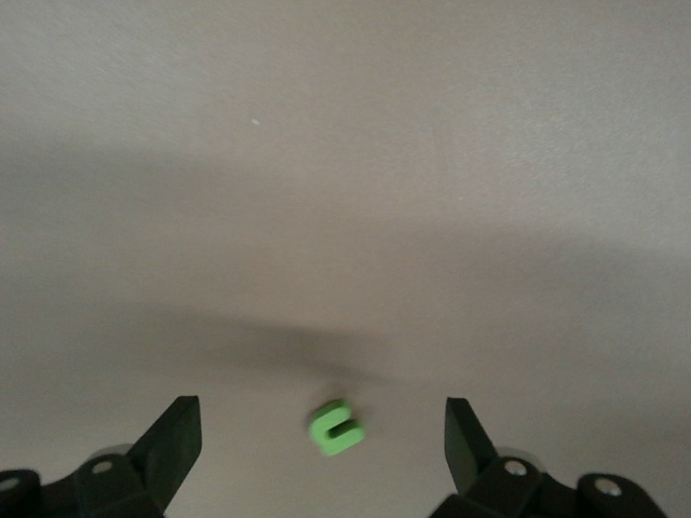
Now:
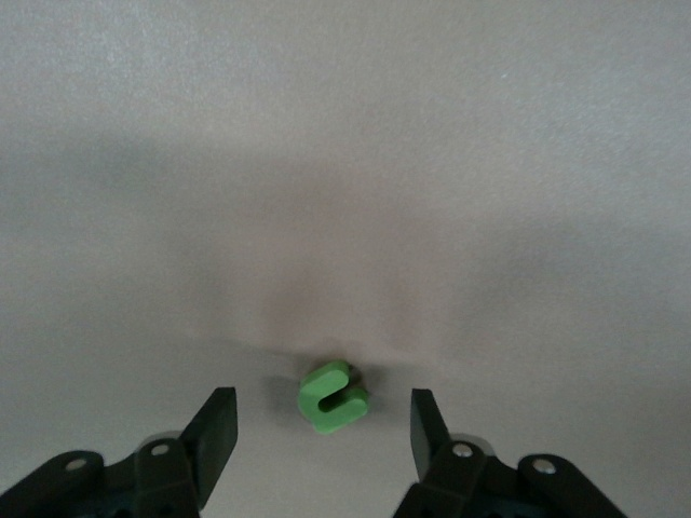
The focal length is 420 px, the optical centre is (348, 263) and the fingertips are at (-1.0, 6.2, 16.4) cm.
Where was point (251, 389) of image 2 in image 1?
[246, 420]
